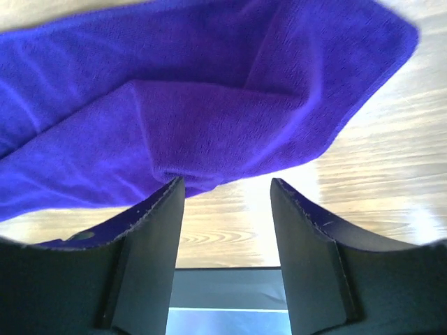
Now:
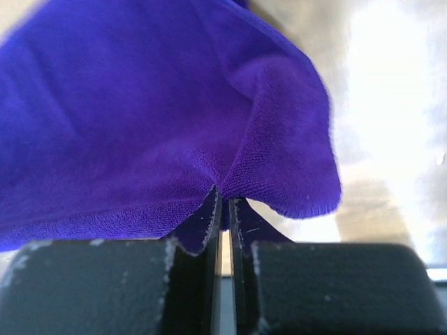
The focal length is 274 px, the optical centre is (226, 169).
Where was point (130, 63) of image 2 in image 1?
[188, 94]
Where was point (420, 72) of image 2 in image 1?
out of view
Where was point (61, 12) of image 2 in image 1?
[100, 22]
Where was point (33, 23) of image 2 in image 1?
[53, 26]
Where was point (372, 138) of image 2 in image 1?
[419, 188]
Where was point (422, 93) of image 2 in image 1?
out of view
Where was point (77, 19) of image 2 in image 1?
[123, 34]
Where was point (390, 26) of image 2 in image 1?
out of view
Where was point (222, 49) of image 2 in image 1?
[304, 98]
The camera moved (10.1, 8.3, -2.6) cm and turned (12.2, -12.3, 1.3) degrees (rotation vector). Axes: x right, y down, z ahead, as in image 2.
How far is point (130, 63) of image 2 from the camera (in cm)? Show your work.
Same point in image 1: (188, 94)
Lens distortion: small
With the camera's turn undone = (188, 94) rotated by (-12.2, 12.3, -1.3) degrees = (247, 155)
Parallax in x = 247 - 130 = 117 px
Pixels from centre = 247 - 226 = 21 px
Depth = (focal length · move right - pixels from centre · move ahead) / parallax = (274 · 10.1 - 21 · (-2.6)) / 117 = (2767.4 - (-54.6)) / 117 = 2822 / 117 = 24.1 cm
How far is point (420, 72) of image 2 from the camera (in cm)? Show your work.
Same point in image 1: out of view, so can't triangulate
Depth by eye ≈ 18.7 cm
